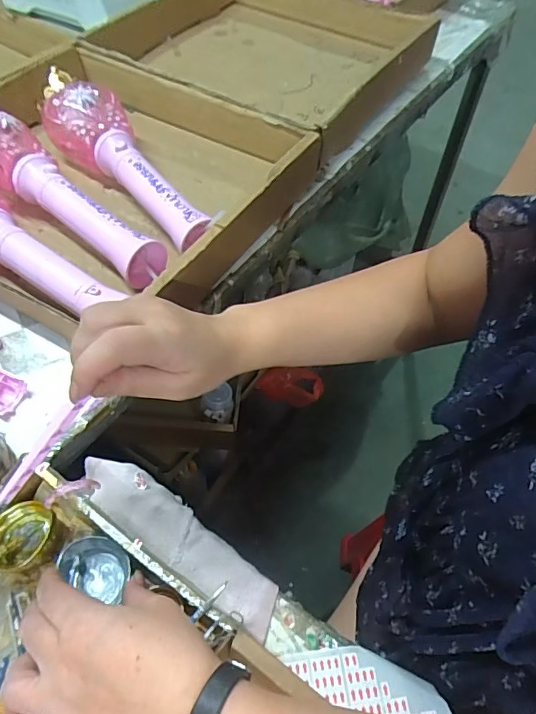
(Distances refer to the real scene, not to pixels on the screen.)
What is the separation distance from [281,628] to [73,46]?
731mm

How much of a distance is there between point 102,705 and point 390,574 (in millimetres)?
309

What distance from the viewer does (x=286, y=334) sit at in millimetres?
360

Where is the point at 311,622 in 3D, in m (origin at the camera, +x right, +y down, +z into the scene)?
(0.031, 0.189, 0.320)

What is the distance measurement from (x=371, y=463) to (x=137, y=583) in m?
0.93

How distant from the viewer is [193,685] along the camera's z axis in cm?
21.6

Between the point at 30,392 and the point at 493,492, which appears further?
the point at 30,392

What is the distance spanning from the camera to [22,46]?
769mm

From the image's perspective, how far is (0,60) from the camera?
769 mm

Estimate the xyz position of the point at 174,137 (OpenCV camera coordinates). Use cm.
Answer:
(-12.0, -27.7, 66.2)

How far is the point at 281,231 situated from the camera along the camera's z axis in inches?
22.13

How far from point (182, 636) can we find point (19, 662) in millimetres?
97

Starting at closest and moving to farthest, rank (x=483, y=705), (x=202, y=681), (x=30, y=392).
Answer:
(x=202, y=681)
(x=483, y=705)
(x=30, y=392)

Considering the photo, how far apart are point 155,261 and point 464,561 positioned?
15.11 inches

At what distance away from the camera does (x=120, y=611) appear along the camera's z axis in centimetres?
24.7

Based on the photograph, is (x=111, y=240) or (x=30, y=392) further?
(x=111, y=240)

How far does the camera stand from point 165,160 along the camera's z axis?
2.070 feet

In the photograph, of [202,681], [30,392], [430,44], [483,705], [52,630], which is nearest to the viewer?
[202,681]

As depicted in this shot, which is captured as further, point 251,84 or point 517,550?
point 251,84

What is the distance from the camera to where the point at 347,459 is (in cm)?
116.6

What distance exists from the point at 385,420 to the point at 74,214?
0.92 metres

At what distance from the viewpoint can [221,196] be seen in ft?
1.94

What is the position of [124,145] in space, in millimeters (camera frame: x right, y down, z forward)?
(-153, -221, 548)
